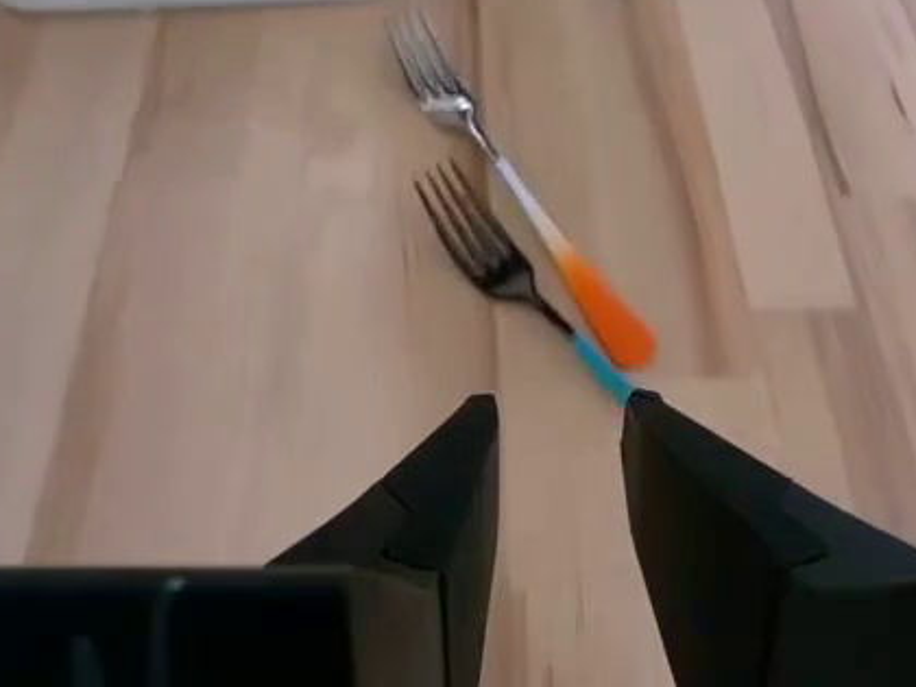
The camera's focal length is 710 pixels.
Am I to the right of the fork @ (441, 90), meaning I should slide left?
=> Yes.
Q: Based on the wrist camera image, which vertical direction must the end effector shift to point directly at the fork @ (441, 90)?
=> up
How much left-right adjustment before the fingers are lined up with the blue handle @ (609, 378) in centimeters?
=> 2.6 to the right
